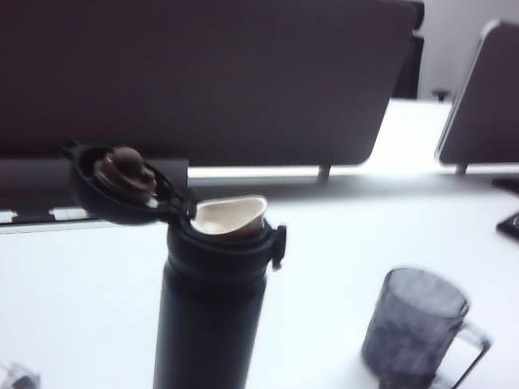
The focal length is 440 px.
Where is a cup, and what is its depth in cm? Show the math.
Location: (419, 314)
Opposite edges: (411, 388), (447, 282)
Size in the image = √((447 − 411)² + (388 − 282)²) = 112 px
Actual size ≈ 10.7 cm
Depth = focal length × actual size / size in the image = 440 × 10.7 / 112 = 42.0 cm
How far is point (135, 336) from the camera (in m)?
0.43
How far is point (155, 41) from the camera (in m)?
0.64
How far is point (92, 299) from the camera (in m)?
0.47
